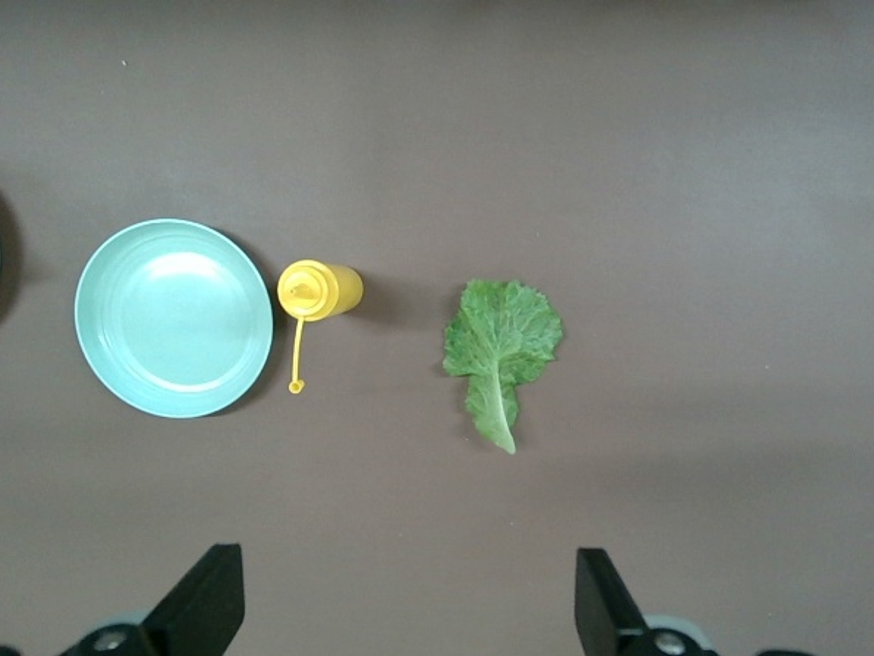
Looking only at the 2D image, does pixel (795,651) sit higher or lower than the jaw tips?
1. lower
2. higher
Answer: 1
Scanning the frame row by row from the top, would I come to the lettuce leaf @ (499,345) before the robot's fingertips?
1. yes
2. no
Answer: 1
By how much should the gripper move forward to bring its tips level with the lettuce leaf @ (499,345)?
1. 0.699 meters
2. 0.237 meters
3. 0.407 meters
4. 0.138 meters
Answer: 3
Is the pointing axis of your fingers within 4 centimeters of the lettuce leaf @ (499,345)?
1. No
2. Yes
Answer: 1
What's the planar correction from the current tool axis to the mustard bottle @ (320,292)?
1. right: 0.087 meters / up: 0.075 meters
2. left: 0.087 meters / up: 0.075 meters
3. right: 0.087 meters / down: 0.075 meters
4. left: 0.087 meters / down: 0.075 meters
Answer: 2
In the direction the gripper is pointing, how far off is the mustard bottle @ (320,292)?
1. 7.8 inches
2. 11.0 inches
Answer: 2
